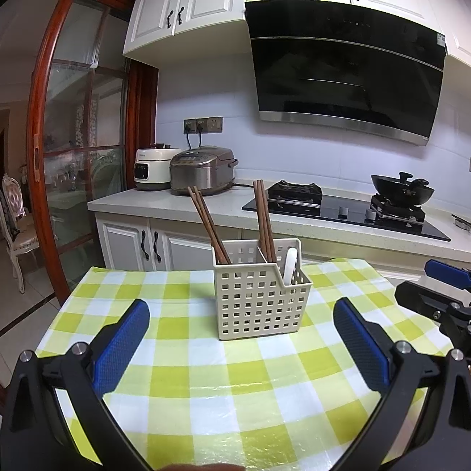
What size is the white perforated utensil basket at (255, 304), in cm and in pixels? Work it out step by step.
Real span ≈ 14.2 cm
Edges: (215, 291), (312, 283)
Span in the image = √((312 − 215)² + (291 − 283)²) = 97 px
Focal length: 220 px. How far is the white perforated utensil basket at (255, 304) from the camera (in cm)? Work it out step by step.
Depth = focal length × real span ÷ span in the image = 220 × 14.2 ÷ 97 = 32.2 cm
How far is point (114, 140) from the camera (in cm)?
115.9
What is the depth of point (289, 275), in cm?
36.1
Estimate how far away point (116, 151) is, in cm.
120.3
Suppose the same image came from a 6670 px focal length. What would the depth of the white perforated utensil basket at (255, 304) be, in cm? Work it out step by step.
Depth = focal length × real span ÷ span in the image = 6670 × 14.2 ÷ 97 = 976.4 cm
